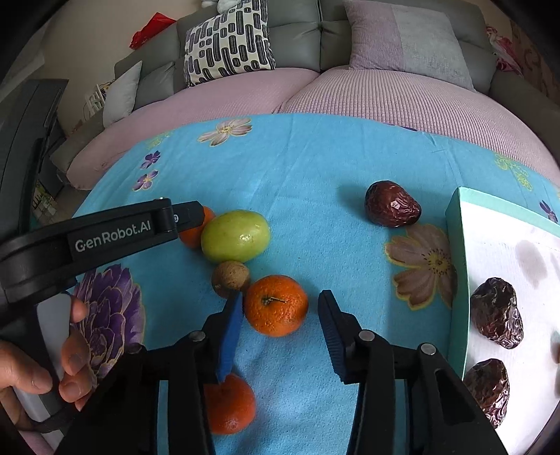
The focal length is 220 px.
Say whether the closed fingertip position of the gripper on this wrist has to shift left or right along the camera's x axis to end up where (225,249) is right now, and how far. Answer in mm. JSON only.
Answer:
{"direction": "left", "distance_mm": 36}

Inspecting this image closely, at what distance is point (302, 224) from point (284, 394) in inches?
4.72

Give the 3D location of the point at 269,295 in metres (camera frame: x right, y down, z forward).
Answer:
(-0.005, 0.029, 0.110)

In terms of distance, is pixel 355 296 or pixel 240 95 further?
pixel 240 95

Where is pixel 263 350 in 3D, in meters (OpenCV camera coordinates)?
(-0.009, 0.065, 0.115)

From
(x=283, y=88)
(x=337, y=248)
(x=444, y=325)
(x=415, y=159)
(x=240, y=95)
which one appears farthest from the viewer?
(x=283, y=88)

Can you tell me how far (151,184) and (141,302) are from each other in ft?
0.56

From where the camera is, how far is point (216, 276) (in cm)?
13.1

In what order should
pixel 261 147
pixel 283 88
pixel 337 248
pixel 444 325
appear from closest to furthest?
1. pixel 444 325
2. pixel 337 248
3. pixel 261 147
4. pixel 283 88

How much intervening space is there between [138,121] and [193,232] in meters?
0.77

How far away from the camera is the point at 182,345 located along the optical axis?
6.9 centimetres

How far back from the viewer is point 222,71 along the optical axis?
58.1 centimetres

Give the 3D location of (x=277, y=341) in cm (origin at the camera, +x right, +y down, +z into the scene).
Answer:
(-0.1, 5.9, 11.7)

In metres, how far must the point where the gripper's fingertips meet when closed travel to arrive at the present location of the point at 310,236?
0.05

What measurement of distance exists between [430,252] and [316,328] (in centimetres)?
9.8

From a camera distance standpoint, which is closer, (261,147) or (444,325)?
(444,325)

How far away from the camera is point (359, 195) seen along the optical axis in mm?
169

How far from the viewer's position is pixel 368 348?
68mm

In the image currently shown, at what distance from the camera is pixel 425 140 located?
7.87 inches

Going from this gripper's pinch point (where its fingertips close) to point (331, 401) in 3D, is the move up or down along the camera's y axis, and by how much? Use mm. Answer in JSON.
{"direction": "down", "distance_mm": 51}

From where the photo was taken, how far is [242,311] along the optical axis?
11.6 cm

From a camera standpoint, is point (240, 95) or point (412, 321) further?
point (240, 95)

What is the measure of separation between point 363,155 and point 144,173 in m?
0.30

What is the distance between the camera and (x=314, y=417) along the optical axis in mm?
86

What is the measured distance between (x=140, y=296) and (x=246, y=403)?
0.13 metres

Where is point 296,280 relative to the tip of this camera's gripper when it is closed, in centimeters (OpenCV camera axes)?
(1.1, -1.1, 0.9)

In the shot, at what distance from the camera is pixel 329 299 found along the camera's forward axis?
0.10 metres
